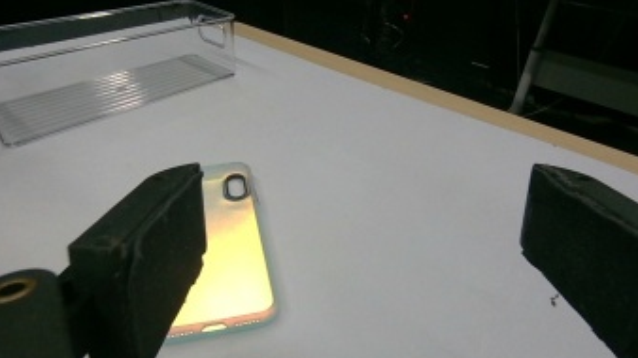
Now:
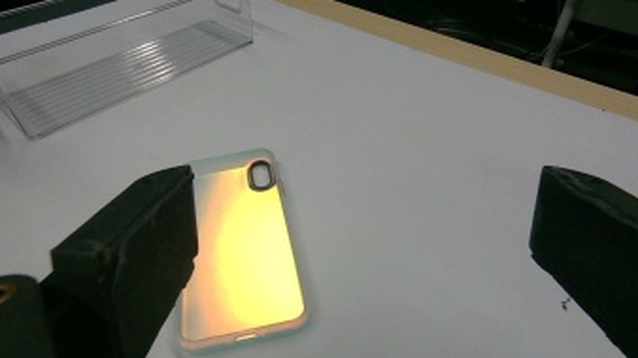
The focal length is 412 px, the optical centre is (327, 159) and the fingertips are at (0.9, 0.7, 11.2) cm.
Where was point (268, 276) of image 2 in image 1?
[239, 273]
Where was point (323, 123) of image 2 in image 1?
[298, 145]
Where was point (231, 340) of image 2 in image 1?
[197, 330]
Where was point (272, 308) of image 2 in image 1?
[241, 301]
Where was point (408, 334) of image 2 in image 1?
[375, 329]
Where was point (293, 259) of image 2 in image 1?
[264, 259]
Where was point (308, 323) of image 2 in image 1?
[277, 316]
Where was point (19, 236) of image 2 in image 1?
out of view
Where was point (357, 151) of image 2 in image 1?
[329, 170]
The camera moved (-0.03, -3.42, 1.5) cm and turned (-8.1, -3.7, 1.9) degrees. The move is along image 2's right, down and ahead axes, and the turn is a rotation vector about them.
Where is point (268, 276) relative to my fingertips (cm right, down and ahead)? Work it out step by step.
Same point in image 1: (239, 273)
Lens distortion: small
With the camera's turn undone = (239, 273) rotated by (8.1, 3.7, -1.9) degrees = (271, 214)
Shift in y = 214 - 276 = -62 px
Pixels from centre = 214 - 159 = 55 px
Depth = (focal length * move down - pixels from centre * move ahead) / shift = (412 * (-3.42) - 55 * 1.5) / (-62) = (-1409.04 - 82.5) / (-62) = -1491.54 / (-62) = 24.1 cm
Right of the camera = (x - centre x) * depth / focal length = (268 - 327) * 24.1 / 412 = -3.5 cm
Down from the camera = (y - centre y) * depth / focal length = (276 - 159) * 24.1 / 412 = 6.8 cm
From the fingertips = (right, down, depth) - fingertips = (-3.5, 6.8, 24.1) - (0.9, 0.7, 11.2) = (-4.4, 6.1, 12.9) cm
Between the fingers? no
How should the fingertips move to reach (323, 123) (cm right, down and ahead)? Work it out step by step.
Same point in image 1: (298, 145)
Lens distortion: small
With the camera's turn undone = (298, 145) rotated by (8.1, 3.7, -1.9) degrees = (323, 87)
Shift in y = 87 - 123 = -36 px
Pixels from centre = 87 - 159 = -72 px
Depth = (focal length * move down - pixels from centre * move ahead) / shift = (412 * (-3.42) - (-72) * 1.5) / (-36) = (-1409.04 - (-108)) / (-36) = -1301.04 / (-36) = 36.1 cm
Right of the camera = (x - centre x) * depth / focal length = (323 - 327) * 36.1 / 412 = -0.4 cm
Down from the camera = (y - centre y) * depth / focal length = (123 - 159) * 36.1 / 412 = -3.2 cm
From the fingertips = (right, down, depth) - fingertips = (-0.4, -3.2, 36.1) - (0.9, 0.7, 11.2) = (-1.3, -3.9, 24.9) cm
Between the fingers? no
